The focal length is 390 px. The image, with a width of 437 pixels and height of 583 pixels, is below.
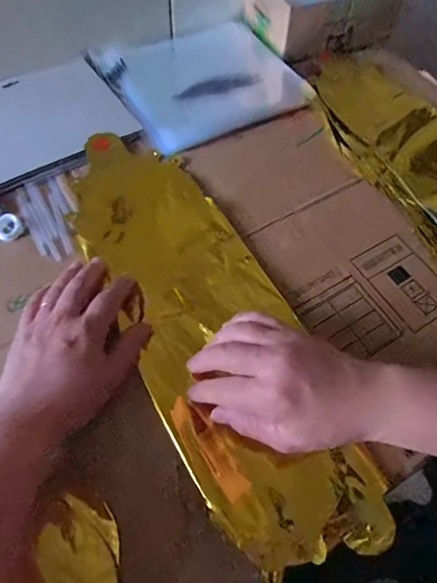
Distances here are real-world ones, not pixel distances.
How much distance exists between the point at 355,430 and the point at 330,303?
0.135 metres

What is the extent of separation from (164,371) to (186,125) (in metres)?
0.308

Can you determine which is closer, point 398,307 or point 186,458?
point 186,458

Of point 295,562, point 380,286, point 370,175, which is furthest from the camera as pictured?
point 370,175

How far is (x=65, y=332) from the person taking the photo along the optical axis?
288 mm

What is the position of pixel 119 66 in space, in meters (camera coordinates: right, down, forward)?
(-0.131, -0.297, 0.514)

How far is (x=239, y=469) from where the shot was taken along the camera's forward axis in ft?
0.981

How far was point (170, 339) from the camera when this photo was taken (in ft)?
1.100

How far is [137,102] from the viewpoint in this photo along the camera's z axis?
489mm

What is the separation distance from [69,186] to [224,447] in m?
0.307

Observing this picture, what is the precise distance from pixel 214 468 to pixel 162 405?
0.201 ft

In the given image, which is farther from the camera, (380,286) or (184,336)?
(380,286)

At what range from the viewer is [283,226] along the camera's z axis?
402 millimetres

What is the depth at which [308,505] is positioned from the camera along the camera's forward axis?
0.289m

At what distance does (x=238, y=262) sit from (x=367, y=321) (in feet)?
0.430

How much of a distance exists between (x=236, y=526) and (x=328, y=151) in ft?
1.300

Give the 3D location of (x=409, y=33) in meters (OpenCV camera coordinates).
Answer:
(0.539, -0.730, 1.102)

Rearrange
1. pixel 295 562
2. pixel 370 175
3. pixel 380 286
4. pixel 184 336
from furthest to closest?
pixel 370 175 → pixel 380 286 → pixel 184 336 → pixel 295 562

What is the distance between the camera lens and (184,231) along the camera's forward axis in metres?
0.382

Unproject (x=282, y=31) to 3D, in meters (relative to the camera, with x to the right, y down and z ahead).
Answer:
(0.084, -0.343, 0.516)

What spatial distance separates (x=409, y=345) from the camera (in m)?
0.344

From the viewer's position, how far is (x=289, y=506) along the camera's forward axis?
0.289 meters

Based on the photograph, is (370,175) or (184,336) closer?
(184,336)
